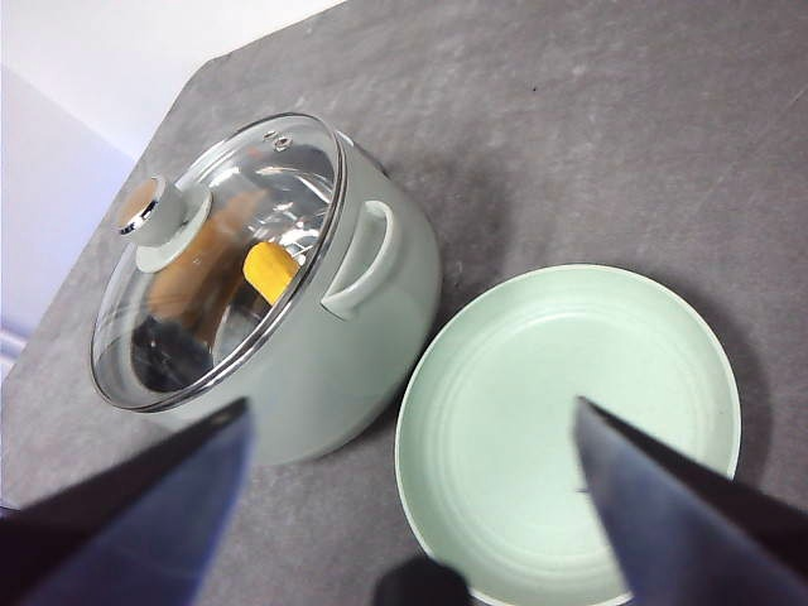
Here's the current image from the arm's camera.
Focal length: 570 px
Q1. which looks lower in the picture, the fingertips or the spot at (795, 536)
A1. the spot at (795, 536)

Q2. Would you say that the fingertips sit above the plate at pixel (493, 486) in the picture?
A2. yes

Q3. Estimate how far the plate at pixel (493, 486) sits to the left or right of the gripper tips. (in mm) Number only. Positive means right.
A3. 12

